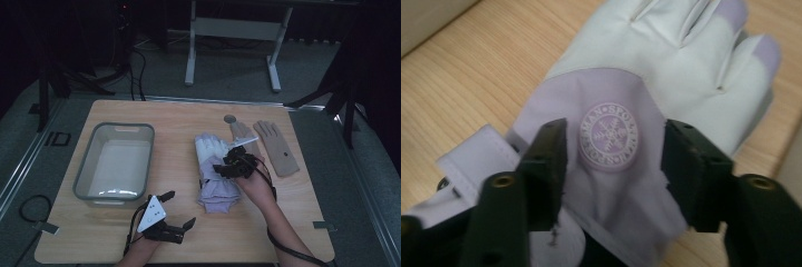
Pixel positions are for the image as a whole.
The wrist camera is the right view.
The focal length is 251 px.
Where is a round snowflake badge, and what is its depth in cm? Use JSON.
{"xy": [608, 135], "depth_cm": 9.3}
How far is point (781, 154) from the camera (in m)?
0.166
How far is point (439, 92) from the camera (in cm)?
21.1
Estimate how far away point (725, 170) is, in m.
0.068
